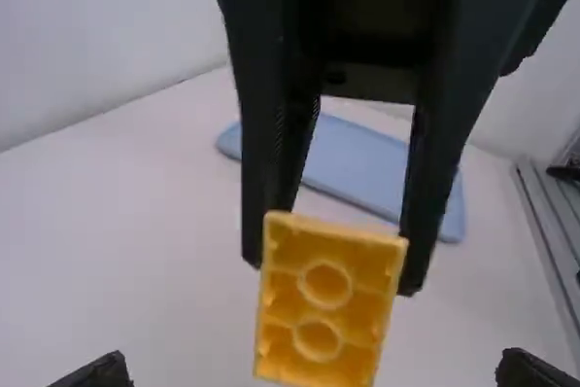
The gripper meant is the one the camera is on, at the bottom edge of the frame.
What distance is the block @ (329, 275) from the camera at? Round it. Roughly 3 inches.
How should the TCP move vertically in its camera image, up or down, to point straight at the block @ (329, 275)? Up.
